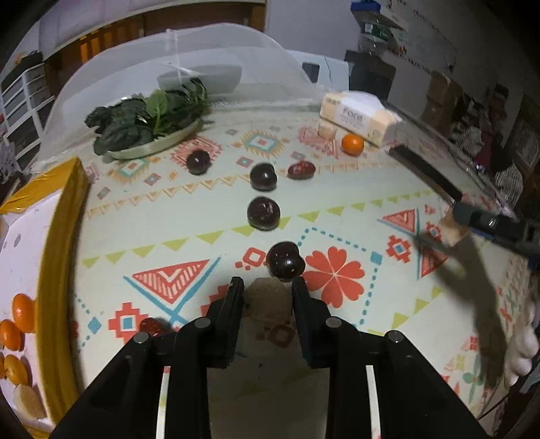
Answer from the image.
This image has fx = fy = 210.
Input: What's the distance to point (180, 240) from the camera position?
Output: That's 0.165 m.
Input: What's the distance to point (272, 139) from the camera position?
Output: That's 0.286 m.
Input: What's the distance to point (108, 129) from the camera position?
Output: That's 0.188 m.
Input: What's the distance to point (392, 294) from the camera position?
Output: That's 0.147 m.
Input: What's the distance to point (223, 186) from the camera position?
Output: That's 0.211 m.
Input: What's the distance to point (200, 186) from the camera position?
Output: That's 0.209 m.
